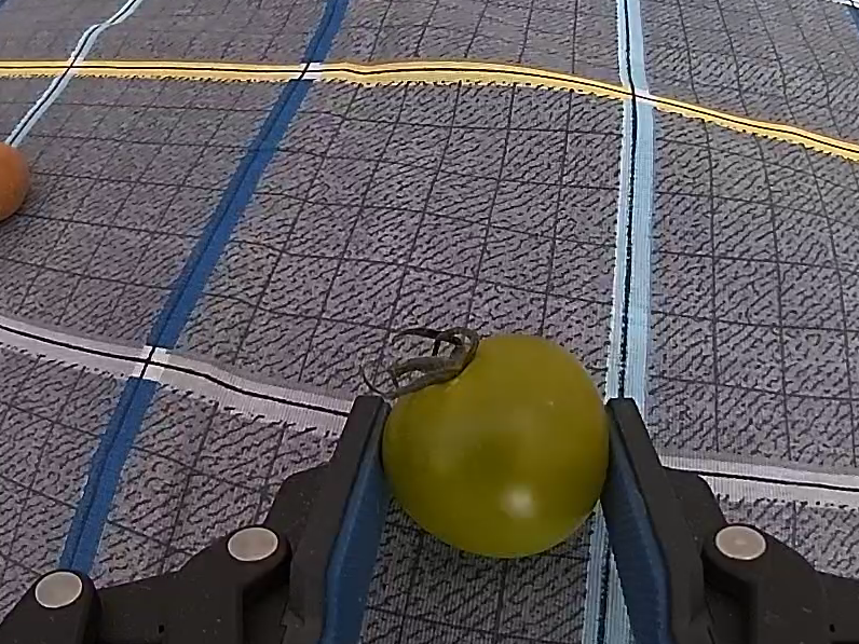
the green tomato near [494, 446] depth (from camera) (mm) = 95
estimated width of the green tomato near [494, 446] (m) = 0.036
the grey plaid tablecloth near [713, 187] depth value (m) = 0.170
